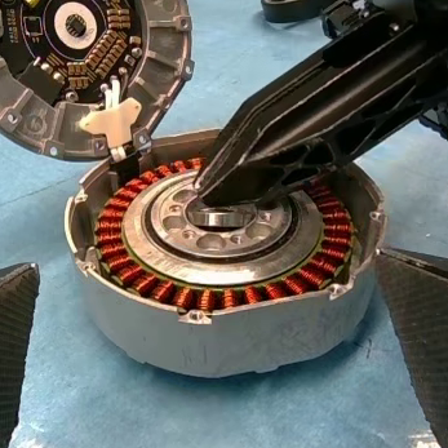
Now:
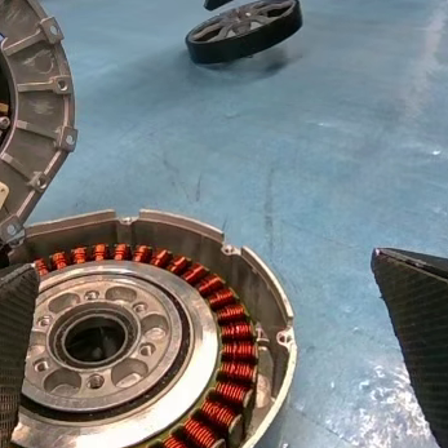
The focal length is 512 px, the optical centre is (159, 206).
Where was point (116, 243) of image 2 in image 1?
hidden
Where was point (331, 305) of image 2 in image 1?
[405, 217]
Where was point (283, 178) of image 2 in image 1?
hidden
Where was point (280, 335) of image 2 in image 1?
[373, 213]
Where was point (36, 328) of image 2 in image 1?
[172, 208]
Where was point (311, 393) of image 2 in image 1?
hidden
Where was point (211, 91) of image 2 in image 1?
[288, 46]
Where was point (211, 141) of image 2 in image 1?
hidden
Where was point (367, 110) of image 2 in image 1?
hidden
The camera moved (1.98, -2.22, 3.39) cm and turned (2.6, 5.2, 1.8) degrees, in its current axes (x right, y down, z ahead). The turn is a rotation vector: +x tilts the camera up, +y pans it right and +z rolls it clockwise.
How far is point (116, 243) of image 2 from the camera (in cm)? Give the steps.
In image 1: hidden, so can't triangulate
Depth ≈ 16.1 cm
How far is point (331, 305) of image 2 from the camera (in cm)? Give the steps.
In image 1: (405, 217)
Lens distortion: small
With the camera's turn undone = (405, 217) rotated by (-2.6, -5.2, -1.8) degrees = (351, 233)
Disparity in y = 233 − 305 = -72 px
Pixels from centre = 233 − 206 = 27 px
Depth = (focal length × move down − pixels from centre × move ahead) ÷ disparity = (512 × (-2.22) − 27 × 3.39) ÷ (-72) = (-1136.64 − 91.53) ÷ (-72) = -1228.17 ÷ (-72) = 17.1 cm
